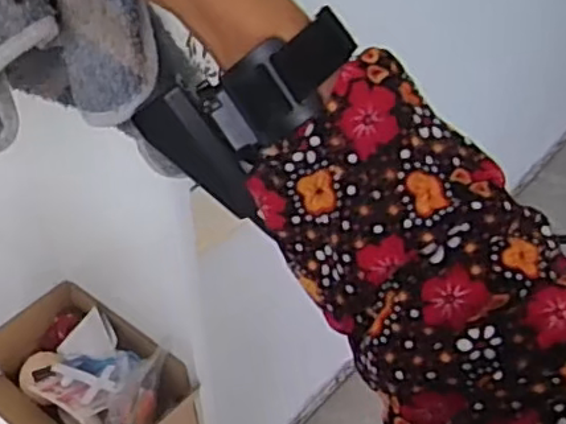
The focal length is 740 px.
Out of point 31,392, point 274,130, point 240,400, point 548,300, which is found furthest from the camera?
point 240,400

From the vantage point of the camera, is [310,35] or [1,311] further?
[1,311]

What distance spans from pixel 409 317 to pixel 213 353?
1.312 meters

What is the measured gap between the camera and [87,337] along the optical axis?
74.2 centimetres

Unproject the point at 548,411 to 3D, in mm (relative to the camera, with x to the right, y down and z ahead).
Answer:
(89, 68, 253)

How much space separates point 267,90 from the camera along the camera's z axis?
30.3cm

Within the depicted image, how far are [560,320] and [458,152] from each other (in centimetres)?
7.7

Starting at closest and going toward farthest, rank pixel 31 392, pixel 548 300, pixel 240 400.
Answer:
pixel 548 300 → pixel 31 392 → pixel 240 400

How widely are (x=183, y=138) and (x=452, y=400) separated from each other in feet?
0.527

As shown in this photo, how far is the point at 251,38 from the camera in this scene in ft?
0.993

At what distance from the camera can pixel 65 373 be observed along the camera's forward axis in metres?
0.717

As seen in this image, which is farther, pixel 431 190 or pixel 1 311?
pixel 1 311

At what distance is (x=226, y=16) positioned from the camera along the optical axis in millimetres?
301

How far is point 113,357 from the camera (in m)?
0.712

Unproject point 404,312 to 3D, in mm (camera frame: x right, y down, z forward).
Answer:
(47, 40, 295)

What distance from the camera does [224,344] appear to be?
1.560 meters

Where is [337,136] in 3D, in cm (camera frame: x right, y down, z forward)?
(2.0, -2.8, 28.7)

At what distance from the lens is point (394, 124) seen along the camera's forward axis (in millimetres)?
293

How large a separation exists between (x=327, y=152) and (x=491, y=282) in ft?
0.264

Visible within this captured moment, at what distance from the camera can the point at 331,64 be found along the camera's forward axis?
0.305 m

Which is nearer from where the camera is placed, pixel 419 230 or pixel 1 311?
pixel 419 230

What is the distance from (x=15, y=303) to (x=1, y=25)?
48.7 centimetres

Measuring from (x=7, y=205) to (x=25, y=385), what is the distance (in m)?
0.183
